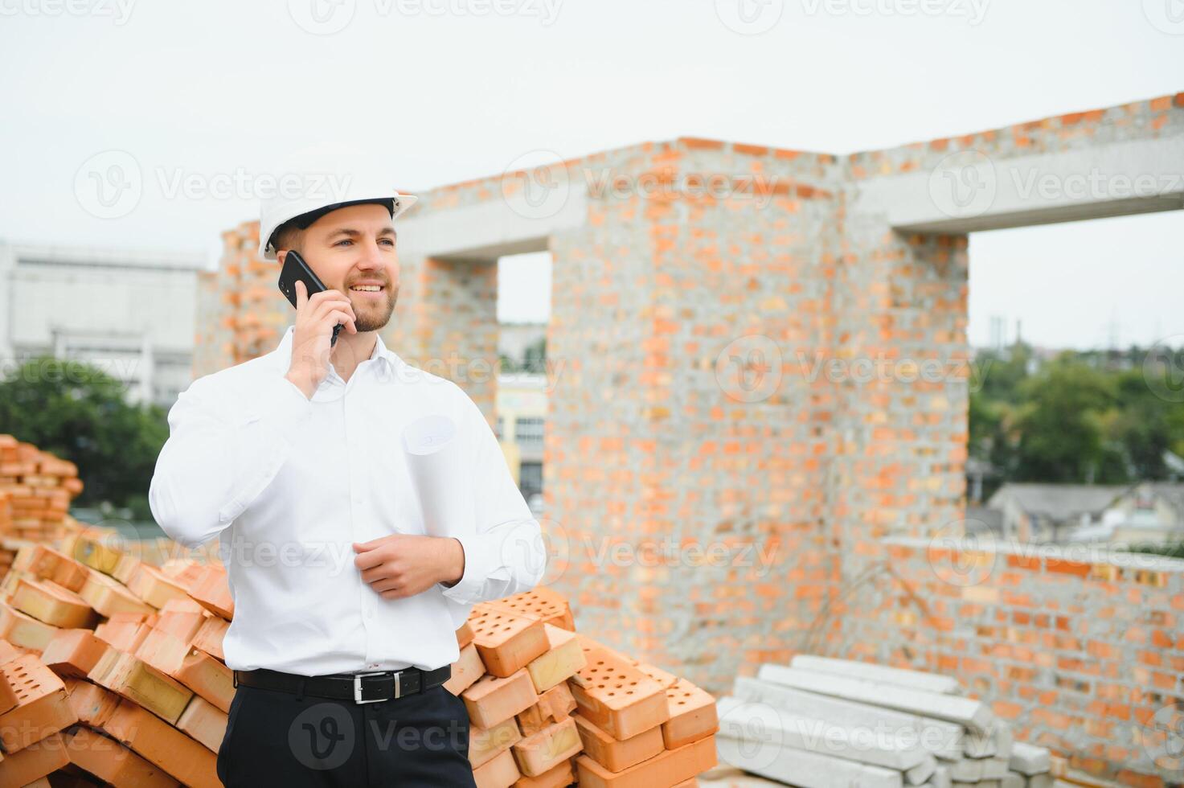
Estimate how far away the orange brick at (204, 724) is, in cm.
320.7
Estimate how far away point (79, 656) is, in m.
3.48
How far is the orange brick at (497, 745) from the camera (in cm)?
319.1
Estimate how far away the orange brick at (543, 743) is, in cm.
331.6
